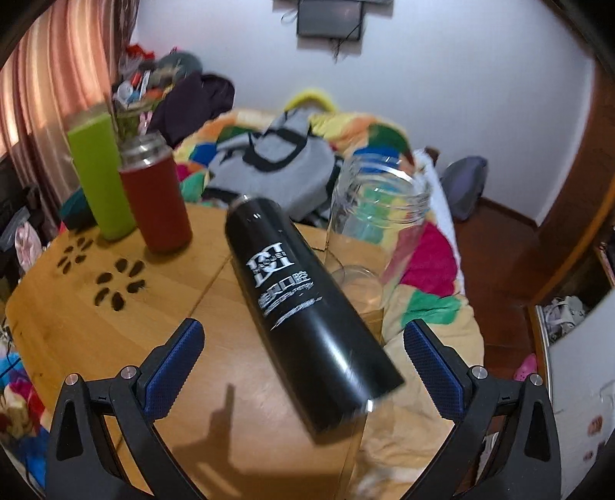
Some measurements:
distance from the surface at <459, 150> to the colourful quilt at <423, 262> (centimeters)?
150.5 cm
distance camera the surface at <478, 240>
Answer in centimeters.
125.7 cm
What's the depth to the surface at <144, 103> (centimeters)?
114.3 cm
